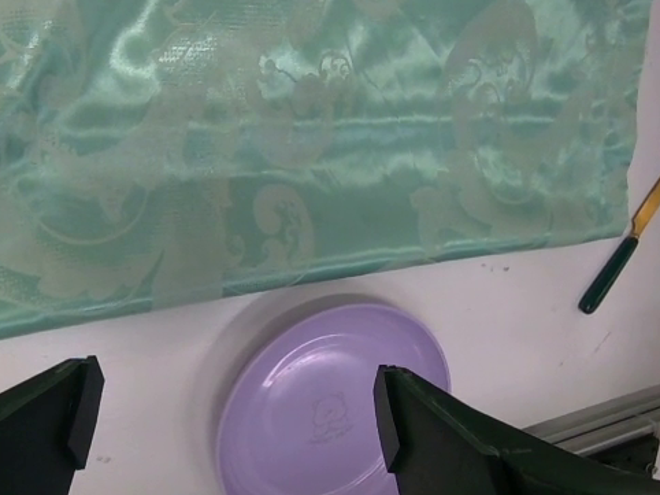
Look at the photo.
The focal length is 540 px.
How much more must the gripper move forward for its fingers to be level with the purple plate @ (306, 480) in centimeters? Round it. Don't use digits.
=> nine centimetres
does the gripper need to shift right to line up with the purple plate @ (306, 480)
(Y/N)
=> Y
